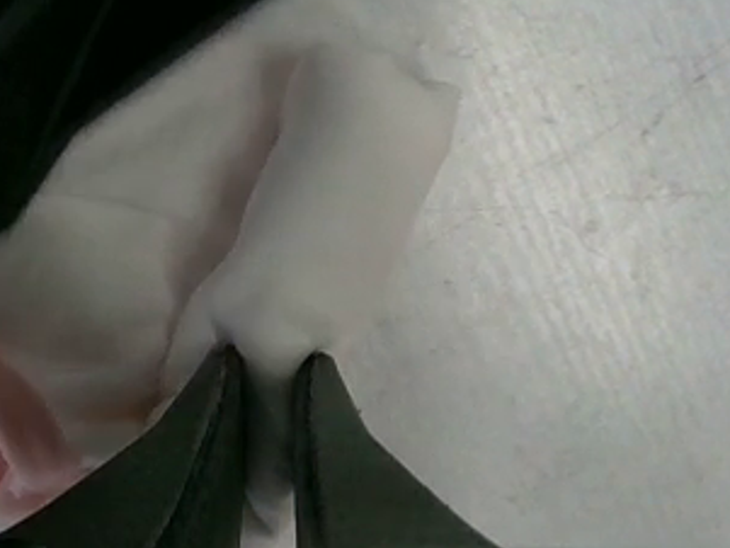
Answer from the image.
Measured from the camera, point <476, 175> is 16.6 cm away.
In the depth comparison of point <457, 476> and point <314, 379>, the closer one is point <314, 379>.
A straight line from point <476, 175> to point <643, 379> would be 5.0 cm long.
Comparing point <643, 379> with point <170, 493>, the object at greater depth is point <643, 379>.
